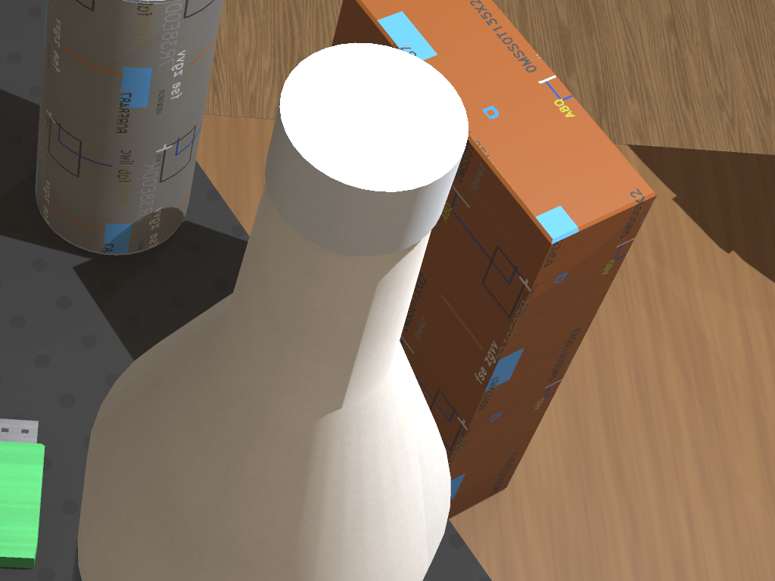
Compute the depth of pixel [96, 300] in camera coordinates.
24.2 in.

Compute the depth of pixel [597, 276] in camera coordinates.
19.5 in.

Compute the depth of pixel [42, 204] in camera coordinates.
24.4 in.

